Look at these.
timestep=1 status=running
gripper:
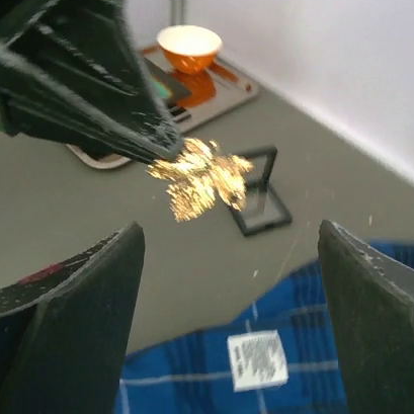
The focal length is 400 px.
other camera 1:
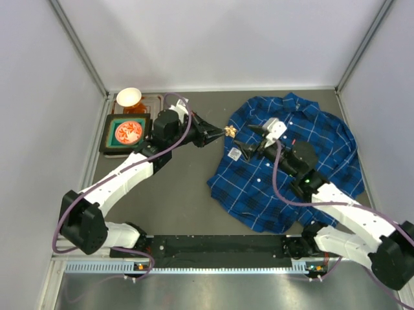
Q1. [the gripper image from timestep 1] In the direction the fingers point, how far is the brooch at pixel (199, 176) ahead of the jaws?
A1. About 2.8 centimeters.

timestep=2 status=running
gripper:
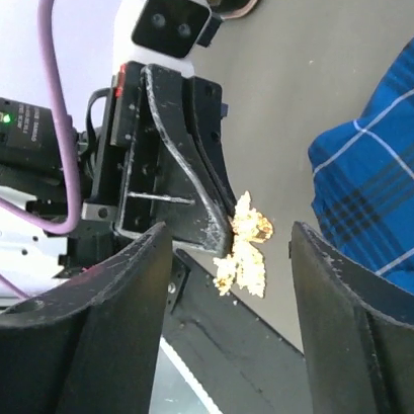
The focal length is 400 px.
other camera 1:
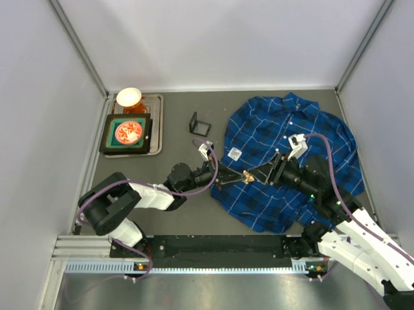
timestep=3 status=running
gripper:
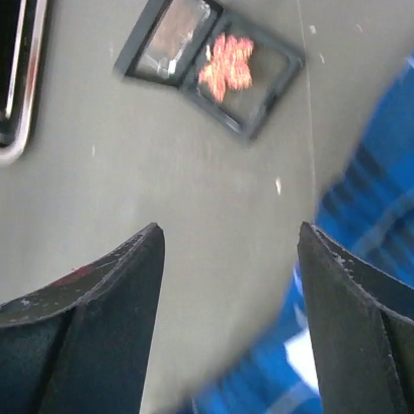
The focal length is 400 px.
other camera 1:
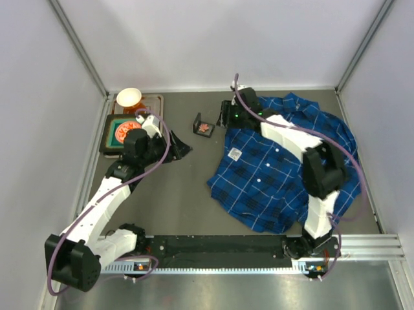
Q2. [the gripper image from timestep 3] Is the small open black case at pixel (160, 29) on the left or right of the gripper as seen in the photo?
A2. Easy: left.

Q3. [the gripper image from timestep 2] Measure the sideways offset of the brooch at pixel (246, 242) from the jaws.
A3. Around 0.6 centimeters to the right.

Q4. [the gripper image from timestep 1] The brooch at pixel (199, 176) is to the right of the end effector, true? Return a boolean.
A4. False

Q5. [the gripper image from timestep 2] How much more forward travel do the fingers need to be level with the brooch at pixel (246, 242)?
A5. The brooch at pixel (246, 242) is 0.7 centimeters ahead.

